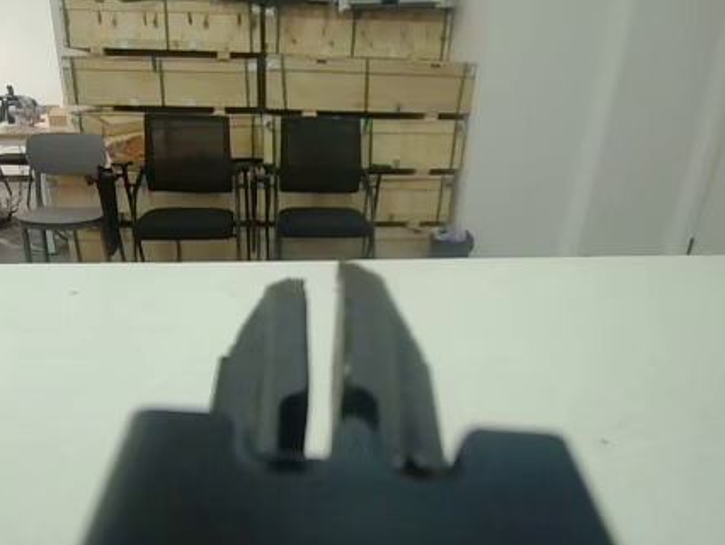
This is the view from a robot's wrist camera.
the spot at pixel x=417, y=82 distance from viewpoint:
2.8 m
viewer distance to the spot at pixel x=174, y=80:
2.8 m
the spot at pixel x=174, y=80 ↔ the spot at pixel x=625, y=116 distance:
2.2 m
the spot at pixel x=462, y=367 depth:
0.4 m
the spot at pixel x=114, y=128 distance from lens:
2.7 m
